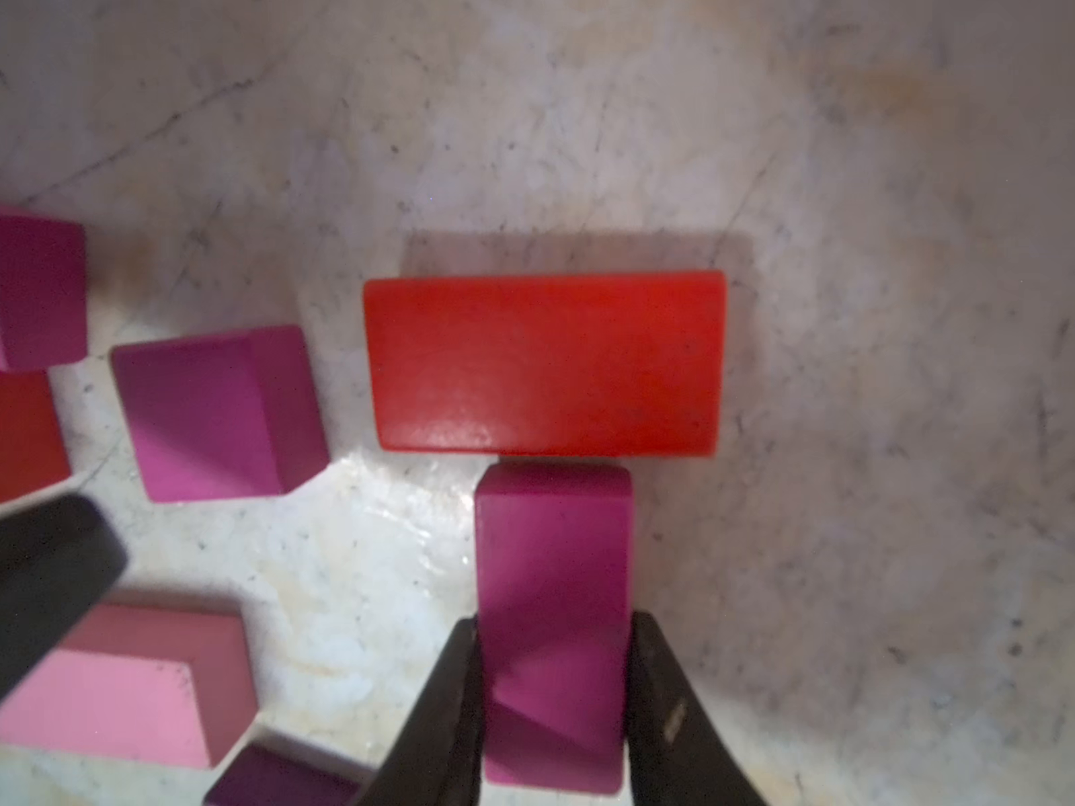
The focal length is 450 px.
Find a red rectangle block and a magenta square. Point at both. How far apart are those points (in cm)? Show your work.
Red rectangle block: pixel (511, 365), depth: about 8.4 cm
Magenta square: pixel (216, 396), depth: about 8.7 cm
Offset across the image: about 5.8 cm
Depth offset = 8.7 - 8.4 = 0.3 cm
Distance = sqrt(offset across the image^2 + depth offset^2) = sqrt(5.8^2 + 0.3^2) = 5.8 cm
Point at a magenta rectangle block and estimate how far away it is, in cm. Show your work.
Pixel: (552, 513)
Edges: (479, 626), (629, 629)
Size in the image = sqrt((629 - 479)^2 + (629 - 626)^2) = 150 px
Real size: about 2.9 cm
Depth = focal length * real size / size in the image = 450 * 2.9 / 150 = 8.7 cm
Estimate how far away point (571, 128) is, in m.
0.08
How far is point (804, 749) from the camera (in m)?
0.10
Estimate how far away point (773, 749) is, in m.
0.10
